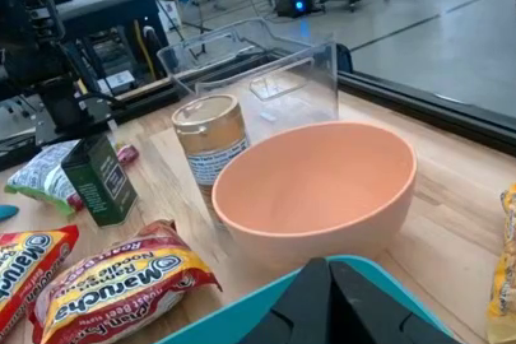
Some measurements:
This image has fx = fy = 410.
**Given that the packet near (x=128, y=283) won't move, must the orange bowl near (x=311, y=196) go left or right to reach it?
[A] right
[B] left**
B

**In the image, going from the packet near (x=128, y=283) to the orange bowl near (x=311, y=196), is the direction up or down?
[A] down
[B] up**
B

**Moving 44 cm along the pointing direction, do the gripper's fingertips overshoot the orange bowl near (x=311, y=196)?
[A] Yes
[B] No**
A

